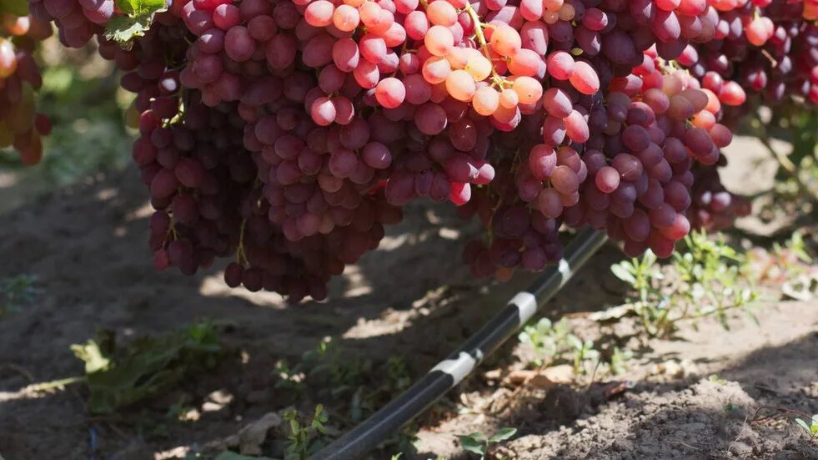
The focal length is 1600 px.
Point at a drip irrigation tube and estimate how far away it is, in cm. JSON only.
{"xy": [464, 356], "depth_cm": 129.6}
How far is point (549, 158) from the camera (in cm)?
109.8
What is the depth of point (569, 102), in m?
1.088
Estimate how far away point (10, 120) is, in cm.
132.4
